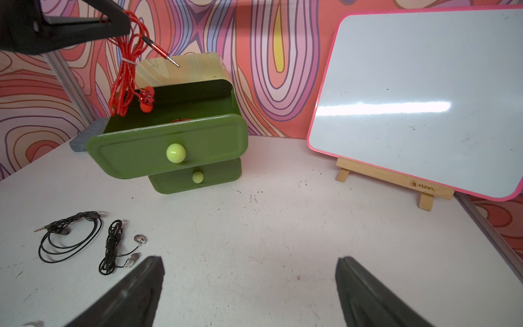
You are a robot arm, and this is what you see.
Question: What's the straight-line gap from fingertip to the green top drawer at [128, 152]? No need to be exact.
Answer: About 23cm.

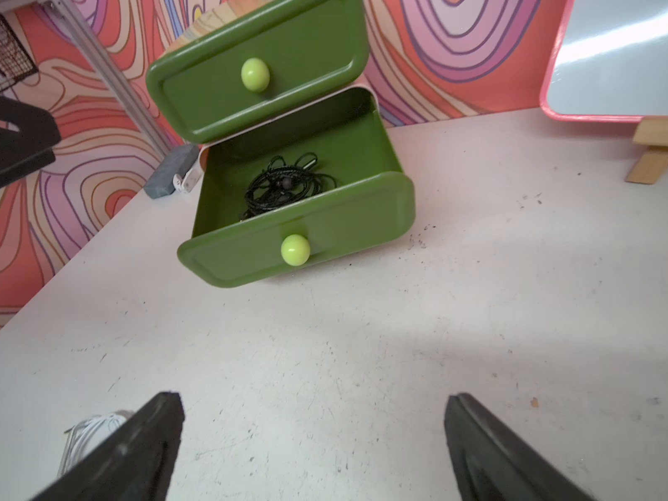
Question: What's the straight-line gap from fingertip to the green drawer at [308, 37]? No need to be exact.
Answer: About 27cm.

